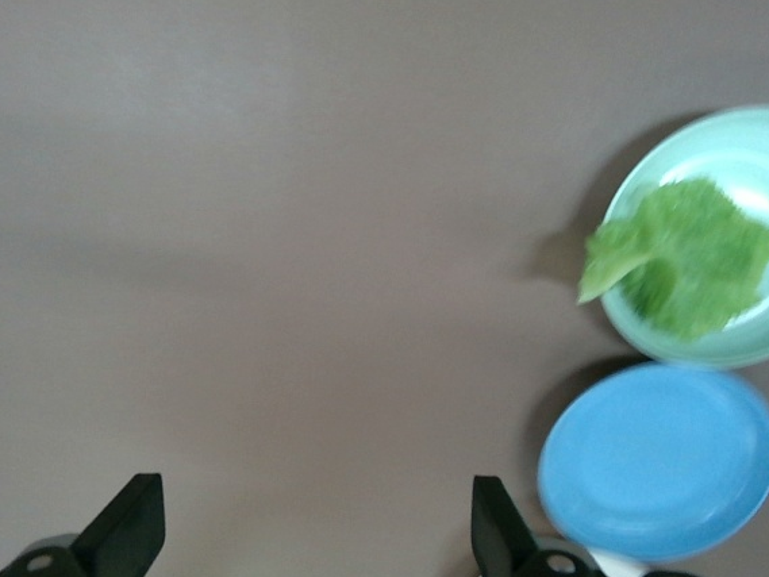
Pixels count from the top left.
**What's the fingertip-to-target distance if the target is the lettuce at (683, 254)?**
37.0 cm

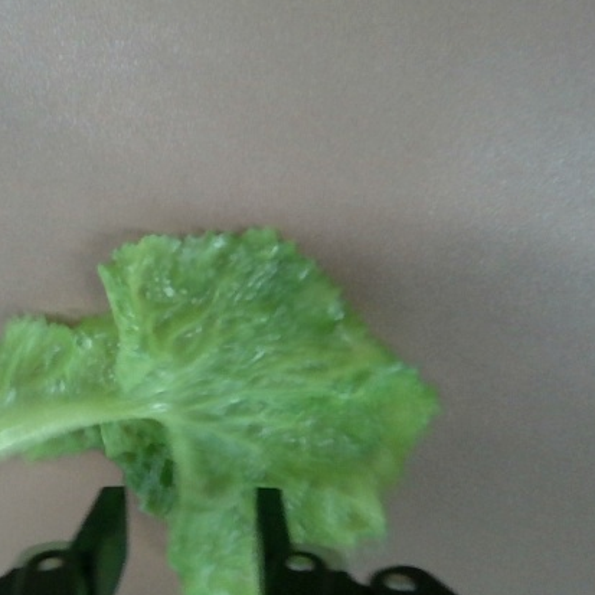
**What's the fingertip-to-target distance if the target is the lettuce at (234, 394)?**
4.6 cm

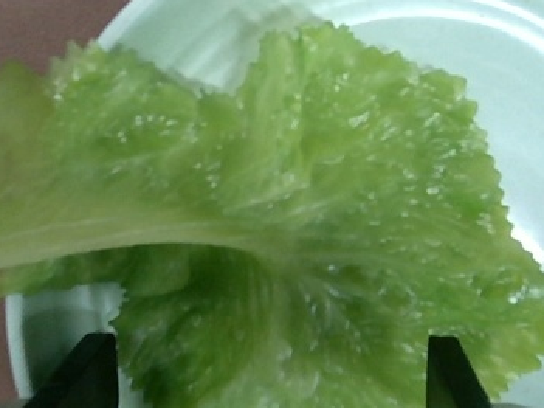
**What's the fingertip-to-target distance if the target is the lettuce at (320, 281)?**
4.7 cm

